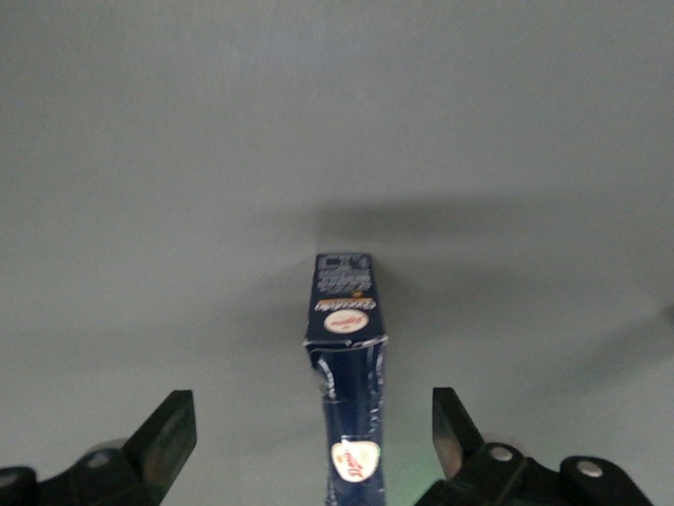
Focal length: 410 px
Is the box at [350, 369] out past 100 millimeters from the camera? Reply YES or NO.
YES.

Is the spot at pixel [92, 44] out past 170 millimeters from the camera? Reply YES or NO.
YES.

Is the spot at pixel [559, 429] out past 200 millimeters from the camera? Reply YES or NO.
YES.

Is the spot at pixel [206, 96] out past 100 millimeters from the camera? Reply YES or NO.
YES.

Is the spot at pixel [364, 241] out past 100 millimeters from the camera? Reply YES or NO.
YES.

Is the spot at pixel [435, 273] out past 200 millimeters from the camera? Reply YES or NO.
YES.

